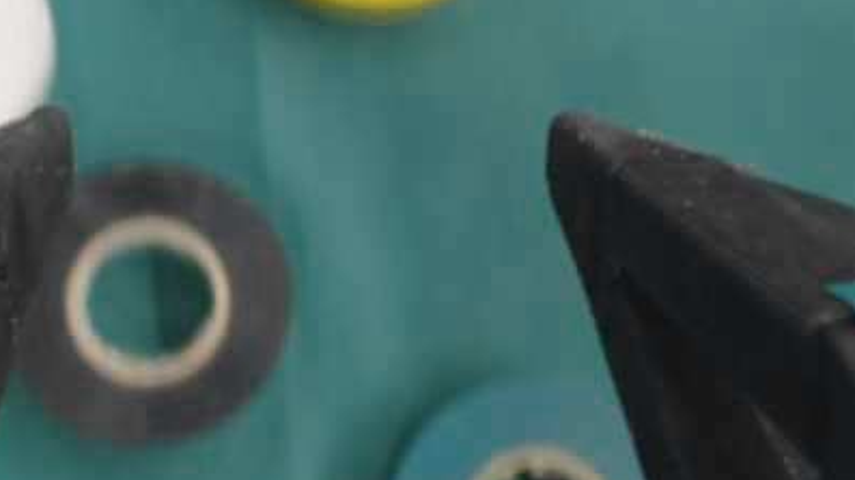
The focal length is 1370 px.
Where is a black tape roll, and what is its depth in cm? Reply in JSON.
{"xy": [119, 397], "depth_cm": 31.1}
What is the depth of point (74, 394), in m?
0.310
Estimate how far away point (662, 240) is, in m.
0.128
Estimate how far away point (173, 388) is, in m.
0.312
